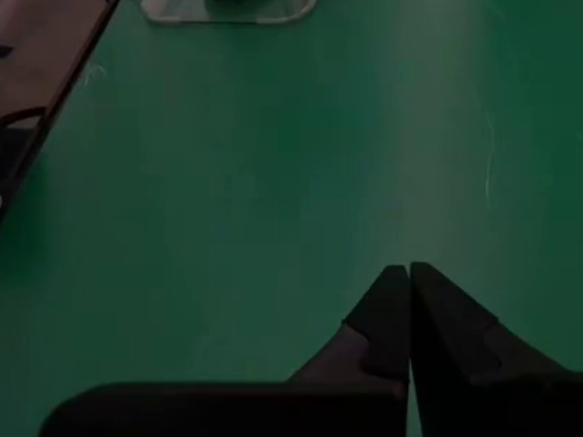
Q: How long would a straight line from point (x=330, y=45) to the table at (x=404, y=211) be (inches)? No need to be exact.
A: about 6 inches
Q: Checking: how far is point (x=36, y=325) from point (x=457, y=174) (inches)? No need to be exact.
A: about 10 inches
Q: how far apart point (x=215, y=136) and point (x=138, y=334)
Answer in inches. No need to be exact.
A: about 5 inches
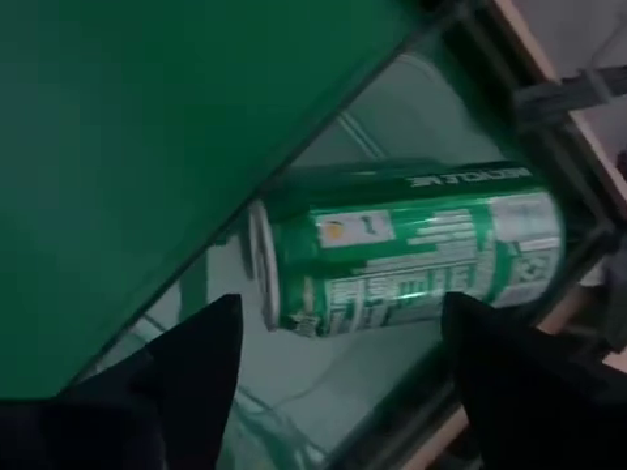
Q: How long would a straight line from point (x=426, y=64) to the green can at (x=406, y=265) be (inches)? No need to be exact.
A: about 5 inches
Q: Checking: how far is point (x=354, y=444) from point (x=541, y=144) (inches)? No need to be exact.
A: about 8 inches
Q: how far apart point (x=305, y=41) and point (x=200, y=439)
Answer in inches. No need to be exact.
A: about 7 inches
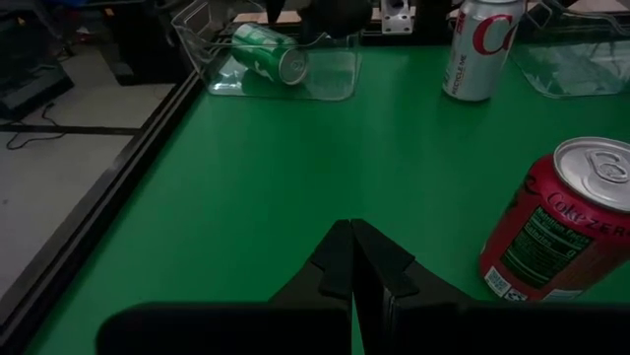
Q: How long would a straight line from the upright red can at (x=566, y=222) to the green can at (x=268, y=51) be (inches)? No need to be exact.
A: about 15 inches
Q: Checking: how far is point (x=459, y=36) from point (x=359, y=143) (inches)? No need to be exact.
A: about 7 inches
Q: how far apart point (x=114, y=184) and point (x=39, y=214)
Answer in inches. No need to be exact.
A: about 62 inches
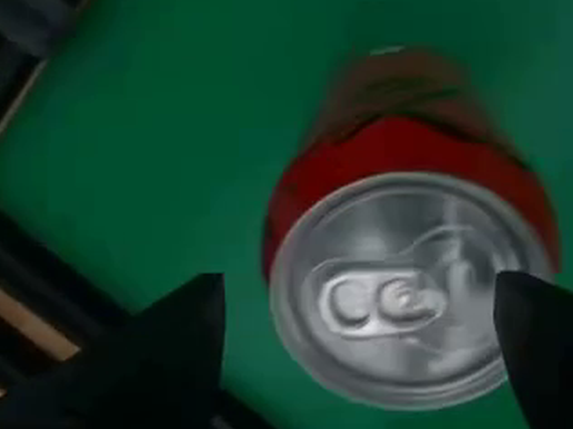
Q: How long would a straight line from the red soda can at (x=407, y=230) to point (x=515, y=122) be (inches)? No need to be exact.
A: about 5 inches
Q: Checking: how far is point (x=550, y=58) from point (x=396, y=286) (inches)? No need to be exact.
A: about 5 inches
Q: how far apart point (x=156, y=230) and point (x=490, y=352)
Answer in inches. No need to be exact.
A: about 7 inches
